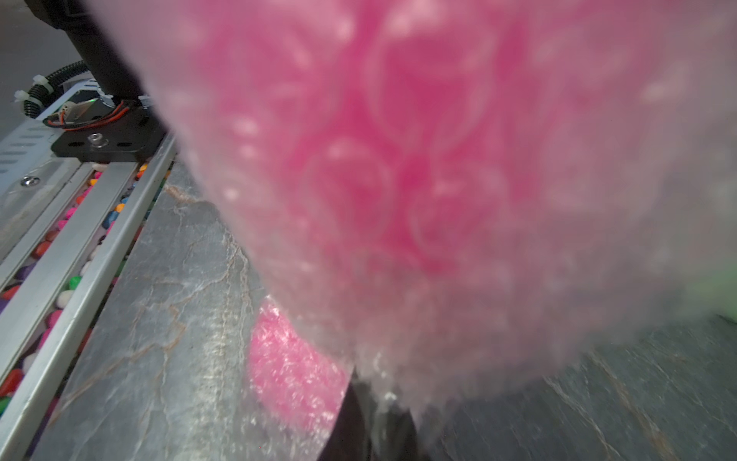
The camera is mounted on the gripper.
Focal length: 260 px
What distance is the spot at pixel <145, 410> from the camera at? Maybe 0.121 meters.
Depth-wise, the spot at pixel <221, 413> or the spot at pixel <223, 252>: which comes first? The spot at pixel <221, 413>, it seems.
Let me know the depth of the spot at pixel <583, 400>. Its depth is about 0.143 meters.
